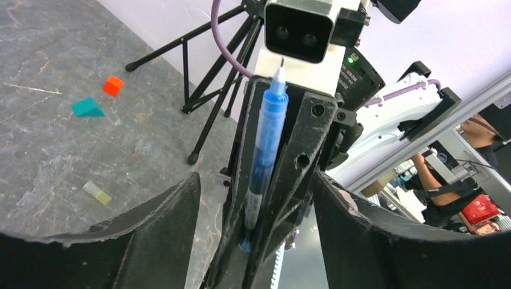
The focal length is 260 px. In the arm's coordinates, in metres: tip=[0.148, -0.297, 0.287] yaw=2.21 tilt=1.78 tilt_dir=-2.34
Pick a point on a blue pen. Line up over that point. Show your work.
Blue pen: pixel (275, 99)
Spot straight below the gripper: (256, 177)
Gap right in the image ≈ -0.022 m (measured in the arm's xy plane; from this camera angle, the point appears right of the landing spot)
Gap up in the image ≈ 0.003 m
Image right, in the arm's axes = (cos(yaw), sin(yaw)) = (cos(2.21), sin(2.21)) = (-0.597, 0.803)
Image up, in the arm's axes = (-sin(yaw), cos(yaw)) = (-0.803, -0.597)
Move = gap right × image right + gap up × image up = -0.022 × (-0.597, 0.803) + 0.003 × (-0.803, -0.597) = (0.011, -0.019) m
Target = tip + move = (0.148, -0.297) + (0.011, -0.019) = (0.159, -0.316) m
Length of the move = √(0.011² + (-0.019)²) = 0.022 m
Lined up to begin with (within 0.02 m)? 0.022 ≥ 0.02, so no
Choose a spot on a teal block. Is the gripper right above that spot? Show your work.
Teal block: pixel (85, 108)
Spot straight below the gripper: (256, 177)
Gap right in the image ≈ -0.167 m
Gap up in the image ≈ 0.280 m
Image right, in the arm's axes = (cos(yaw), sin(yaw)) = (cos(2.21), sin(2.21)) = (-0.597, 0.803)
Image up, in the arm's axes = (-sin(yaw), cos(yaw)) = (-0.803, -0.597)
Move = gap right × image right + gap up × image up = -0.167 × (-0.597, 0.803) + 0.280 × (-0.803, -0.597) = (-0.125, -0.301) m
Target = tip + move = (0.148, -0.297) + (-0.125, -0.301) = (0.023, -0.598) m
Length of the move = √((-0.125)² + (-0.301)²) = 0.326 m
Lined up (within 0.02 m)? 0.326 ≥ 0.02, so no
